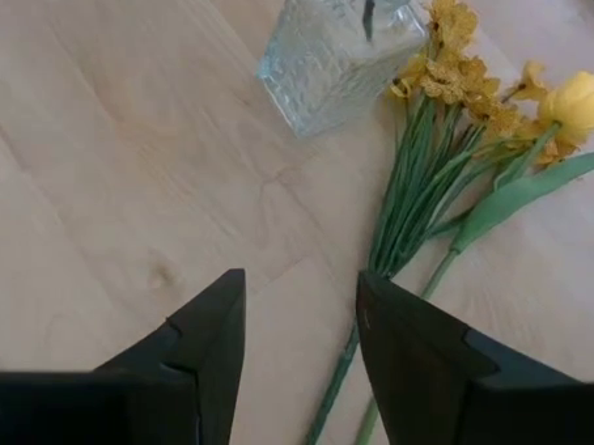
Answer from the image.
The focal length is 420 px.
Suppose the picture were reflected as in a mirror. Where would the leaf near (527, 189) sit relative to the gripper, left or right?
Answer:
Left
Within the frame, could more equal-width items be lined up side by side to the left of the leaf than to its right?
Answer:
Yes
